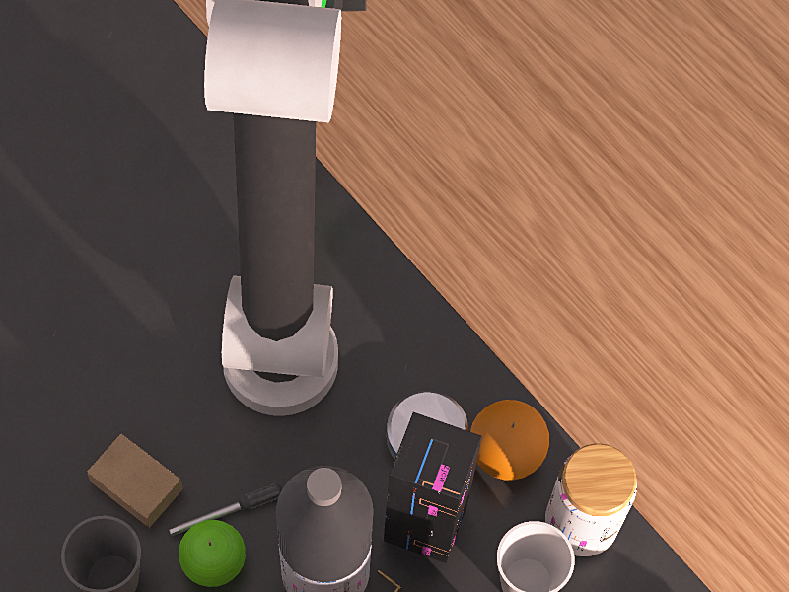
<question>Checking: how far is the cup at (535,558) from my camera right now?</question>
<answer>Roughly 6.1 ft.</answer>
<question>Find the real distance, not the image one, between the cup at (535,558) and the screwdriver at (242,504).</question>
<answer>Roughly 1.0 ft.</answer>
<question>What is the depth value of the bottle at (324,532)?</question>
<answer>Roughly 5.2 ft.</answer>
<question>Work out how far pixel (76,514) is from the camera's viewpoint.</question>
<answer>Roughly 6.1 ft.</answer>
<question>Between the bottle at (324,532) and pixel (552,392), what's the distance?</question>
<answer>Roughly 3.4 ft.</answer>
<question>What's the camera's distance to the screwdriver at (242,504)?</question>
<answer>Roughly 6.1 ft.</answer>
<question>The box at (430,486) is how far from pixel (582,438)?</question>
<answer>Roughly 3.0 ft.</answer>
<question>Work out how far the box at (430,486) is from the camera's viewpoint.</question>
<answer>Roughly 5.5 ft.</answer>
